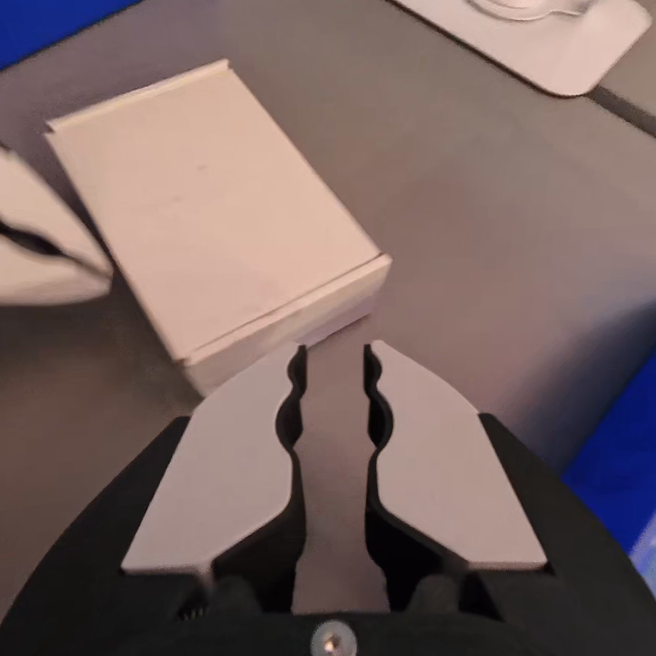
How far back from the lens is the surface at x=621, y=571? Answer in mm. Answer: 57 mm
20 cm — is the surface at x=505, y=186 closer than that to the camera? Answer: no
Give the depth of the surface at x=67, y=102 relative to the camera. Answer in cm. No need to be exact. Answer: 30 cm
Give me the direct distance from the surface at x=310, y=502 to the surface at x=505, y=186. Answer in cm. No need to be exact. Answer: 25 cm
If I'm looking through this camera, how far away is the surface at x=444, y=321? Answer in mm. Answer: 240 mm
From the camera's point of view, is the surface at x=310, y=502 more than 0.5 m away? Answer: no
